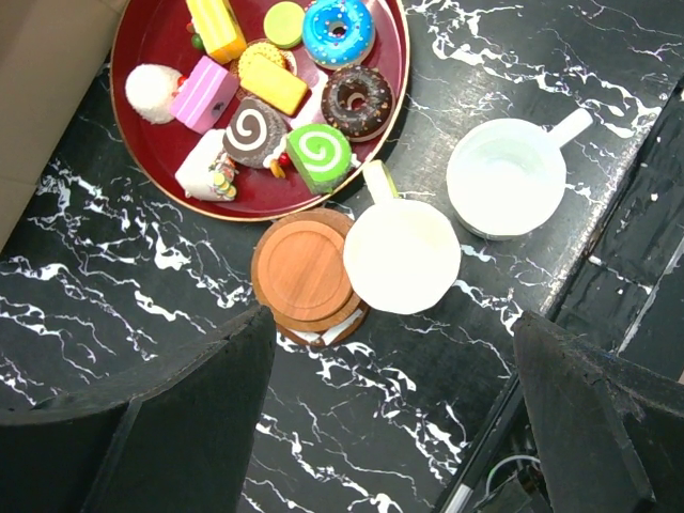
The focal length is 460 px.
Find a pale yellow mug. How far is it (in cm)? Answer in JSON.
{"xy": [401, 255], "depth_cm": 33.0}
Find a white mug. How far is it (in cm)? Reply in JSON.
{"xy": [504, 176], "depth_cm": 34.4}
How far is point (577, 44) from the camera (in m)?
0.424
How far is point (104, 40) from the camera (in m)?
0.462
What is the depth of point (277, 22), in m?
0.450
